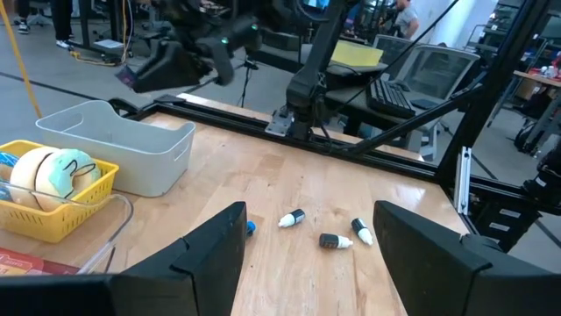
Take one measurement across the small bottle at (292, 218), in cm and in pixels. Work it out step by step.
Real size ≈ 4.6 cm
Edge pixels: (278, 226), (303, 213)
Size in the image = √((303 - 278)² + (226 - 213)²) = 28 px
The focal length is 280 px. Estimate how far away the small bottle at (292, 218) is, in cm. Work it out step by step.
Distance from the camera = focal length · real size / size in the image = 280 · 4.6 / 28 = 46.0 cm
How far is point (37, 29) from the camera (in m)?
4.43
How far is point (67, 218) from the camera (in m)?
0.32
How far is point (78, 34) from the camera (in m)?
3.80
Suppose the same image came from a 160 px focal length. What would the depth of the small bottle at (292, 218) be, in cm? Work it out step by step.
Distance from the camera = focal length · real size / size in the image = 160 · 4.6 / 28 = 26.3 cm
